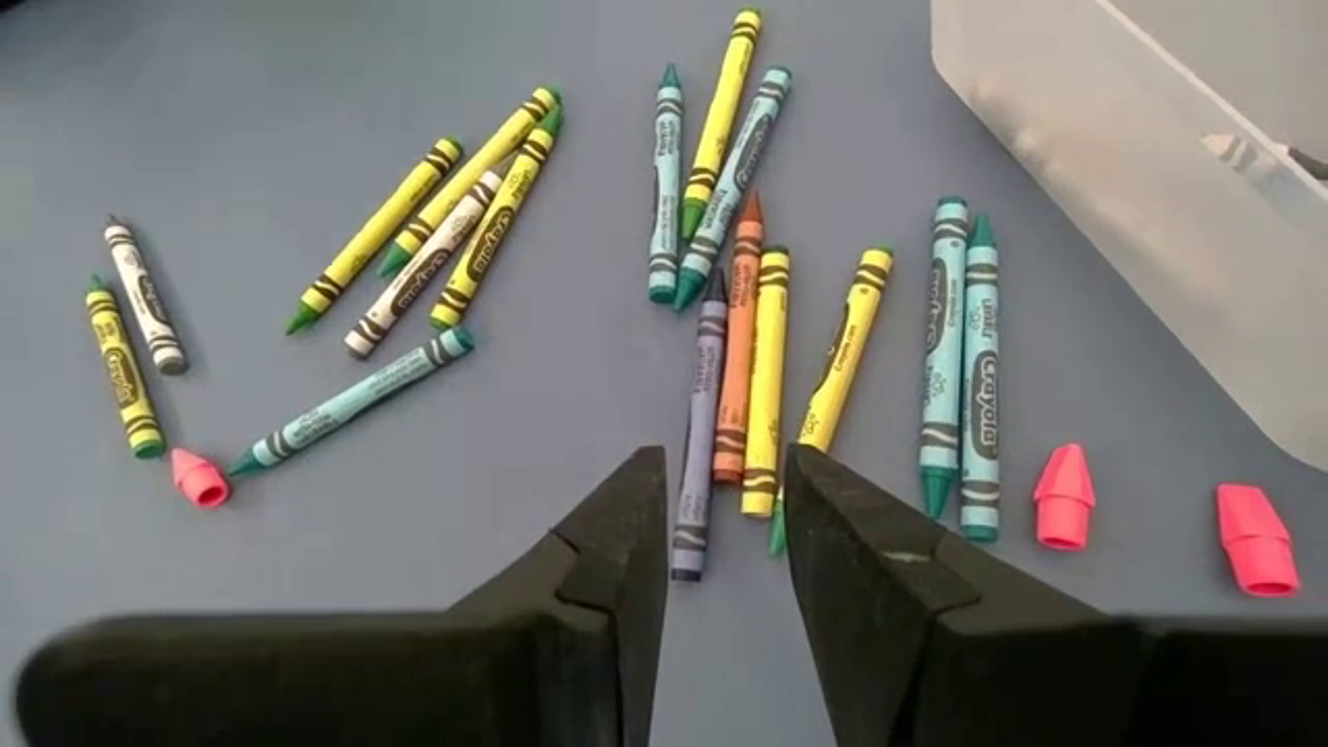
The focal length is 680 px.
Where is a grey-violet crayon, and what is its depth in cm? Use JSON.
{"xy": [696, 449], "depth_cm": 18.6}
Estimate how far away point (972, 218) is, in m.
0.197
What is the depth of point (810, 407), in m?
0.185
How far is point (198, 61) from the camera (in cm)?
31.1
